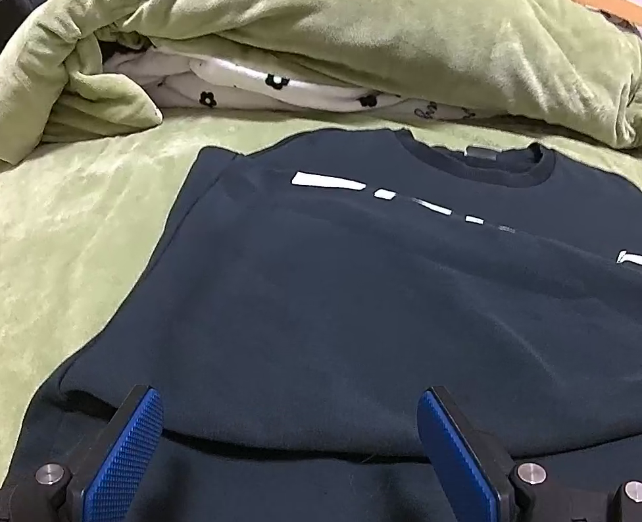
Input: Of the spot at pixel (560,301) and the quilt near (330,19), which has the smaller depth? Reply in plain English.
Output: Should be the spot at pixel (560,301).
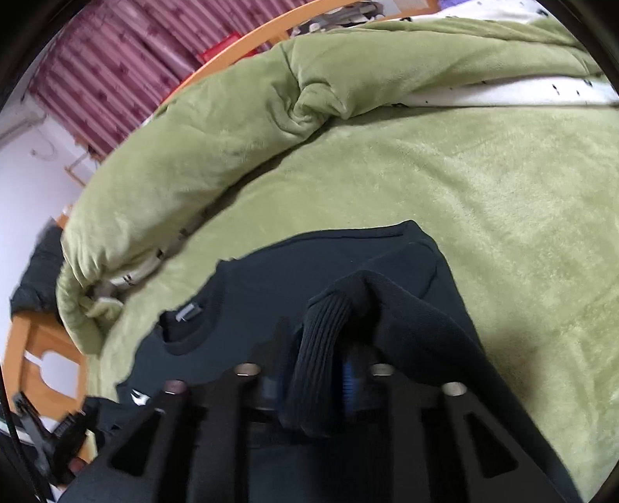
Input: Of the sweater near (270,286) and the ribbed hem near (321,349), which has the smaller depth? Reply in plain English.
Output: Should be the ribbed hem.
